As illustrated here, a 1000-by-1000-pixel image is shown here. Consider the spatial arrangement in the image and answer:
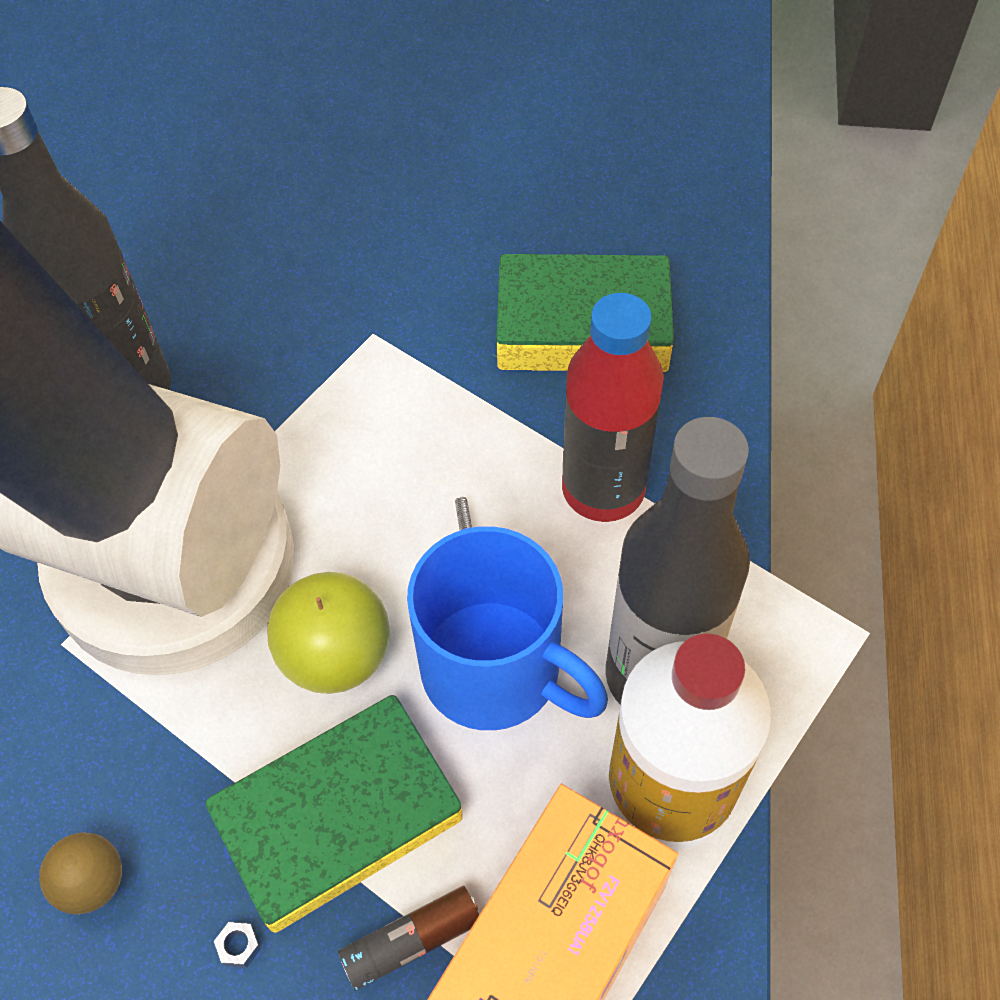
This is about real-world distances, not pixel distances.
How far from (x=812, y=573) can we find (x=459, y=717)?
1.07 metres

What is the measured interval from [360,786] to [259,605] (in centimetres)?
12.1

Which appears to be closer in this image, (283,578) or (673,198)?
(283,578)

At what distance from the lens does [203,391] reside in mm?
804

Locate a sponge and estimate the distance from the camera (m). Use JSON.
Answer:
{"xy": [566, 300], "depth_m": 0.795}

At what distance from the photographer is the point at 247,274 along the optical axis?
2.806 feet

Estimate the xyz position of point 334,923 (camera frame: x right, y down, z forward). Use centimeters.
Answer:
(-8.5, 21.7, 62.9)

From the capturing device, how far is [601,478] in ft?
2.32

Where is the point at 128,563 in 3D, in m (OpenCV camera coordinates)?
(-0.185, 0.032, 0.611)

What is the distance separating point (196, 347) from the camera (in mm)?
823

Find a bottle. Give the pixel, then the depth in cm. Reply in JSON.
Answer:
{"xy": [611, 411], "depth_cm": 64.9}

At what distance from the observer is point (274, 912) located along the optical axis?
1.996 feet

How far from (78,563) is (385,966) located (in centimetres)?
25.4

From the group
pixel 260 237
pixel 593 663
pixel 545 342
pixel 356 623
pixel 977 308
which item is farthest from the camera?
pixel 977 308

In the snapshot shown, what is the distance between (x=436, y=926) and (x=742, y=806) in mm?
174

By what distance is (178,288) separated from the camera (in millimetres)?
850

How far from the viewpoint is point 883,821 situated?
147.8cm

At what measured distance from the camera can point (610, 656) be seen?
26.17 inches

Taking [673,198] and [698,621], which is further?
[673,198]
